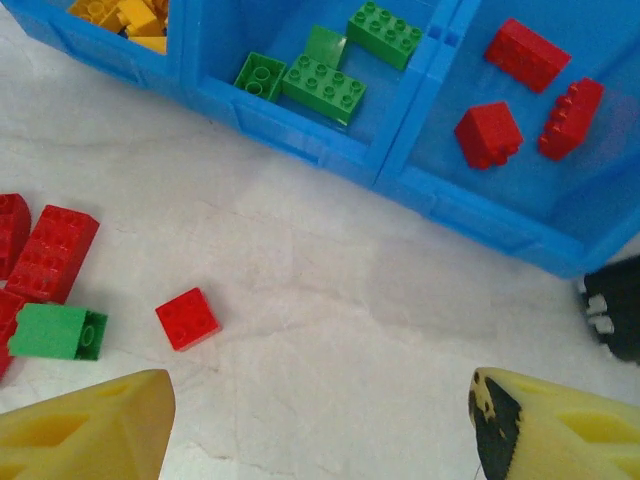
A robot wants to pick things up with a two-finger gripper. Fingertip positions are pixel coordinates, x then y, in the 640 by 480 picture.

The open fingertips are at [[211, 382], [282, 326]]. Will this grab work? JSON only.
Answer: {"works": false, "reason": "misses"}

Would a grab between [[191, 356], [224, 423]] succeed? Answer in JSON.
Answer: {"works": false, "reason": "misses"}

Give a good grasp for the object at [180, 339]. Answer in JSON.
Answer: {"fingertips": [[155, 341], [227, 301]]}

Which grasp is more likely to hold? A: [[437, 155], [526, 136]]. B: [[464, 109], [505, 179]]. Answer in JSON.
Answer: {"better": "B", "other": "blocked"}

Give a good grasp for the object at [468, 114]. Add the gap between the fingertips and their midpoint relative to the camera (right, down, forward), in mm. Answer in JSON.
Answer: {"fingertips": [[461, 112], [497, 179]], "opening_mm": 67, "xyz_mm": [136, -80, 325]}

